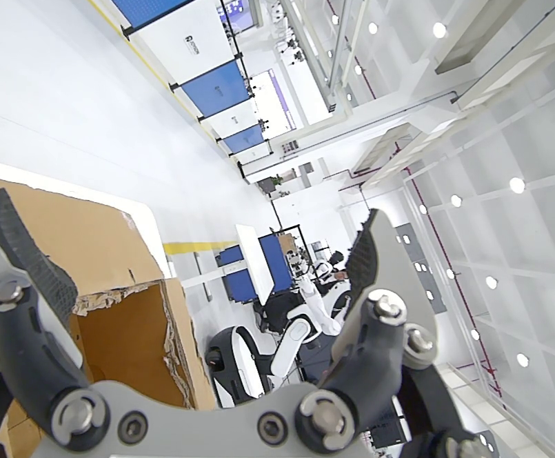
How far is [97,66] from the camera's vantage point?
7.466 feet

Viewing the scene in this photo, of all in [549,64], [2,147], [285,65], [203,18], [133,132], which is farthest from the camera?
[285,65]

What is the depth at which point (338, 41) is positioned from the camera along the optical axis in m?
6.63

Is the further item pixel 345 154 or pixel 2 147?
pixel 345 154

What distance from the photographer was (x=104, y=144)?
2059mm

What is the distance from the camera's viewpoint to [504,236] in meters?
6.43

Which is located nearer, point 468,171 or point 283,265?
point 283,265

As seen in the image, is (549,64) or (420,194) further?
(420,194)

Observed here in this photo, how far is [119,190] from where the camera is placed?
6.845 feet

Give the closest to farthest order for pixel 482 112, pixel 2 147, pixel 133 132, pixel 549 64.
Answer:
pixel 2 147
pixel 133 132
pixel 549 64
pixel 482 112

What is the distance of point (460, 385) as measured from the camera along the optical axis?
8654mm

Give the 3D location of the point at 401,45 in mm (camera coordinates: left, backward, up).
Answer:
(-2162, -5961, 3180)

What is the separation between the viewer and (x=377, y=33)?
6414 millimetres

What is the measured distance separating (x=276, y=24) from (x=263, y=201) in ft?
13.03

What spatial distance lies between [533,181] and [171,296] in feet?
20.13

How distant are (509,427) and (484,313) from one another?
2254 mm

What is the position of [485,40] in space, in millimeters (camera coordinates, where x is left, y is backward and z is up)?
(-2825, -4767, 2554)

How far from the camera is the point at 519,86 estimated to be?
4.66 metres

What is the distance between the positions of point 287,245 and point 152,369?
3.41 m

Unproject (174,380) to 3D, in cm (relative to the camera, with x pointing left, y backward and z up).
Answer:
(15.1, -48.4, -22.5)

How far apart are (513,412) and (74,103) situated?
31.736ft

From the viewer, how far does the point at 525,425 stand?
24.372ft

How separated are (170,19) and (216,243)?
2.63m
